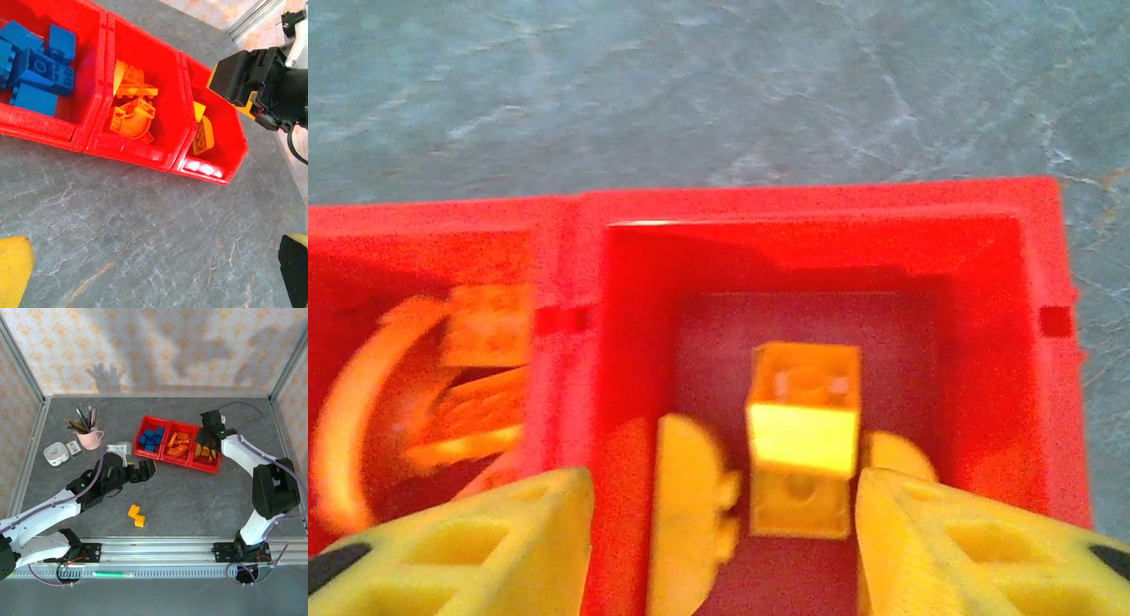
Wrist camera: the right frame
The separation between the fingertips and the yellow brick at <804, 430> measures 6 cm.
